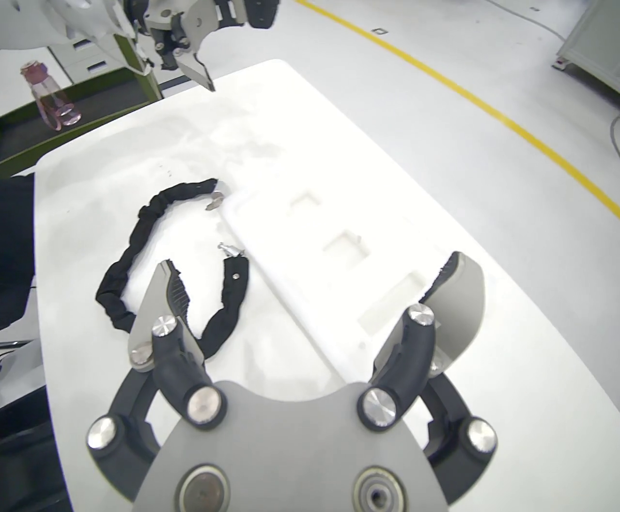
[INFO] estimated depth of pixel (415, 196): 35.7 cm
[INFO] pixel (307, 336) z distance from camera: 28.4 cm
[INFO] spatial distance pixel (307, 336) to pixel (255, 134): 37.3 cm
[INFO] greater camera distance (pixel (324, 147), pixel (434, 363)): pixel (324, 147)
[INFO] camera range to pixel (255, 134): 43.7 cm
